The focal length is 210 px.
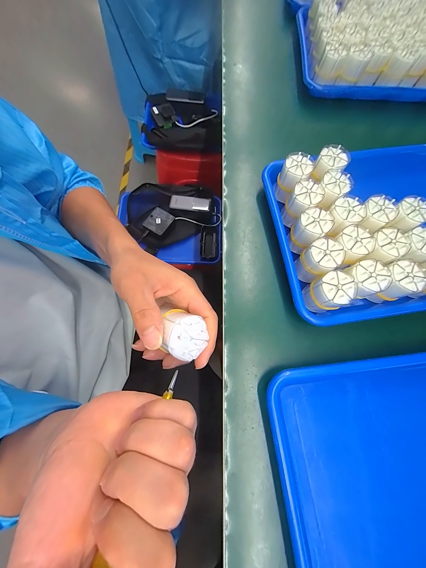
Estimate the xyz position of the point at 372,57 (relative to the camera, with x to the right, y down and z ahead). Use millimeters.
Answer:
(262, -372, 347)

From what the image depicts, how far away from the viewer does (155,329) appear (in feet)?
0.57

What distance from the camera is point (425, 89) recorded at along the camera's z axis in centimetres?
37.1

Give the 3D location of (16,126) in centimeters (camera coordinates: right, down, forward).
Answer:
(-21.2, -17.1, 22.8)

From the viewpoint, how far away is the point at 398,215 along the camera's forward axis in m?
0.26

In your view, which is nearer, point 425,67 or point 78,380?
point 78,380

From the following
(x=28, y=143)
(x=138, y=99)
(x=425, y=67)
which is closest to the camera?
(x=28, y=143)

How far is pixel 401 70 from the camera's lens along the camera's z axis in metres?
0.36

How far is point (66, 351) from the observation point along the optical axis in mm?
296

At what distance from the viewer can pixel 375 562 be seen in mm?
208

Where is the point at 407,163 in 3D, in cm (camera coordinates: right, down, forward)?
(31.3, -19.4, 33.9)

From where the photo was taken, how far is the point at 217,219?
0.69 metres

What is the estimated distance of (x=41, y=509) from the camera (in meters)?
0.11

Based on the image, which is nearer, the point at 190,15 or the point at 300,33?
the point at 300,33

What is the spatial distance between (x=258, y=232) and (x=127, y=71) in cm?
106.9

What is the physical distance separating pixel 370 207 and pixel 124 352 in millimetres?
425

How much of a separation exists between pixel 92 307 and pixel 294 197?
34.5 cm

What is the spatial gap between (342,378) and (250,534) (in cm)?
19.0

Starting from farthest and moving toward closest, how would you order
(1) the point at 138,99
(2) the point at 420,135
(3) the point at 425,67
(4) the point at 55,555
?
(1) the point at 138,99 → (2) the point at 420,135 → (3) the point at 425,67 → (4) the point at 55,555

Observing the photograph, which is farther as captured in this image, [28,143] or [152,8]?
[152,8]

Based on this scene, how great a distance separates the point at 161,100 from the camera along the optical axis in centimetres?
71.5

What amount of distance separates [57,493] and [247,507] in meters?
0.20

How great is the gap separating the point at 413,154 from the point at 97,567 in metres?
0.55
